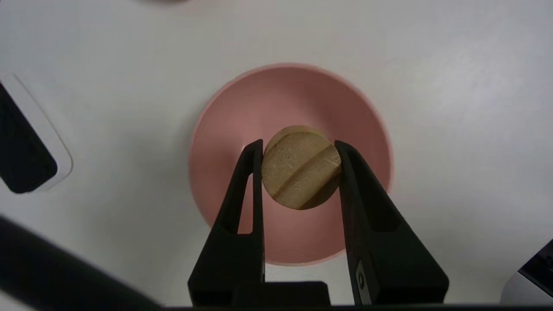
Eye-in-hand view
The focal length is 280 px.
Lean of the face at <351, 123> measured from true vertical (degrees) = 29
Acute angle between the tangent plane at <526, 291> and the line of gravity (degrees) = 86
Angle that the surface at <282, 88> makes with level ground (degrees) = 66
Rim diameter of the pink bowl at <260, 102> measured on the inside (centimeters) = 13.9
